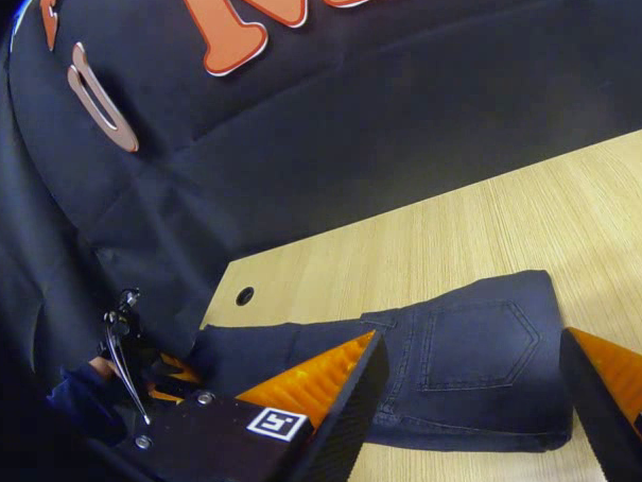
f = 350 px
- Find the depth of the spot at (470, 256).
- I'd say 0.442 m.
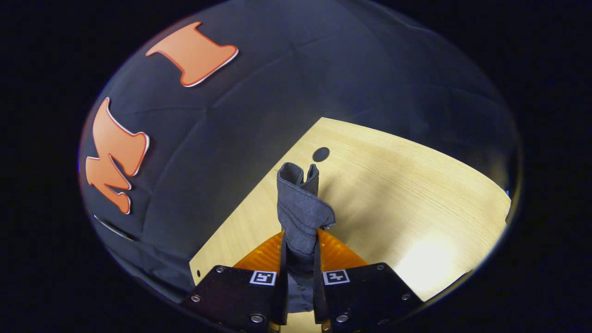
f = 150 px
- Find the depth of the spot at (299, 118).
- I'd say 0.475 m.
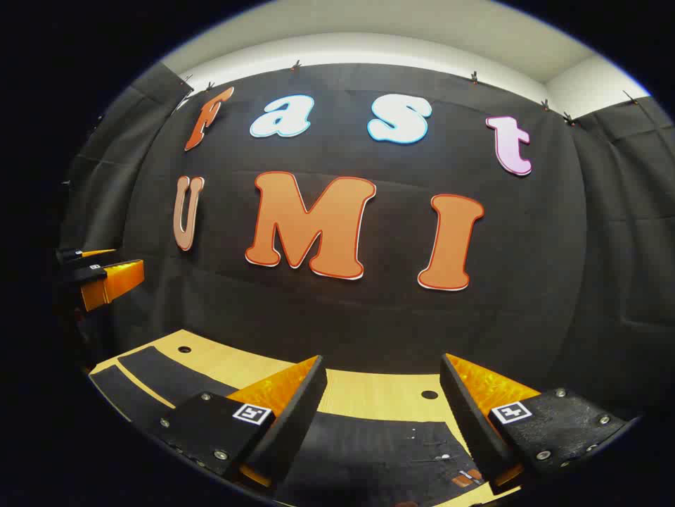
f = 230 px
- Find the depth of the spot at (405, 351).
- I'd say 0.639 m.
